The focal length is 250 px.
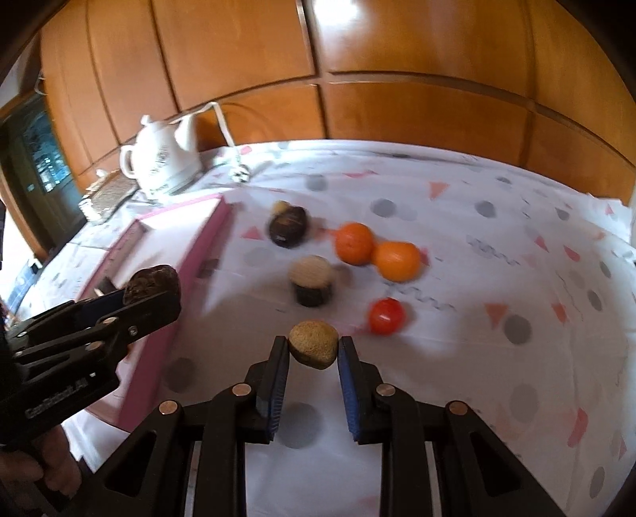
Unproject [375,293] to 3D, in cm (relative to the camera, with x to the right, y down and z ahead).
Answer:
(5.3, 1.4, 20.4)

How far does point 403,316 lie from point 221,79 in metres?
0.560

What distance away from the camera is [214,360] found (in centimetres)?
17.3

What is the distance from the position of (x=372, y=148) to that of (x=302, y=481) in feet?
1.531

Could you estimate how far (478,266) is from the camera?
0.673 ft

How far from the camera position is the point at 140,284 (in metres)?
0.130

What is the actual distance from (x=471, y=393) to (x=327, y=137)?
47.2 cm

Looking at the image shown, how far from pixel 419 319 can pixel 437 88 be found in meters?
0.383

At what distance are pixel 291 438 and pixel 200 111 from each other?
0.631 m

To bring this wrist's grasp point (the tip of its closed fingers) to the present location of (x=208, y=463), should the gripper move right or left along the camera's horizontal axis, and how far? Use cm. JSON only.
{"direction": "left", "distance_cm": 2.7}

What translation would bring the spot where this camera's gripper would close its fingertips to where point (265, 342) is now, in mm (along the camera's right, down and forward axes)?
(-37, 14, 53)

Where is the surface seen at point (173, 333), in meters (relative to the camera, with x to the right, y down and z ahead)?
(-0.126, 0.051, 0.192)

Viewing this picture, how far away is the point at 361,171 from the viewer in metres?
0.351

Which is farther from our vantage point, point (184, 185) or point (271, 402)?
point (184, 185)

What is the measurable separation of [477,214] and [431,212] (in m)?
0.066

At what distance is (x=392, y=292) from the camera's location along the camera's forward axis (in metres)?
0.202

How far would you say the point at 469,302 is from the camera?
0.181m

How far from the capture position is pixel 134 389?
13.1 cm

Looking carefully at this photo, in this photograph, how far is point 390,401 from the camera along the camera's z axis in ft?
0.231

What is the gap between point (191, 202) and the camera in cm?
31.8

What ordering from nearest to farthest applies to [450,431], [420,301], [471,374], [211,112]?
[450,431]
[471,374]
[420,301]
[211,112]

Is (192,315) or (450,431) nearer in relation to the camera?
(450,431)

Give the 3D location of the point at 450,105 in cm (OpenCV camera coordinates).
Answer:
(23.5, -29.1, 28.8)

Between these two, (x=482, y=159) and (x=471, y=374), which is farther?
(x=482, y=159)

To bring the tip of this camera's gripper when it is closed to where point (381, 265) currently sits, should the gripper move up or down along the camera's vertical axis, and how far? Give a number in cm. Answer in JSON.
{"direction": "up", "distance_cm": 4.6}

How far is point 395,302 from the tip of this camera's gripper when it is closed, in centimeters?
7.1

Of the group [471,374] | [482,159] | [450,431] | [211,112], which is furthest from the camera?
[211,112]
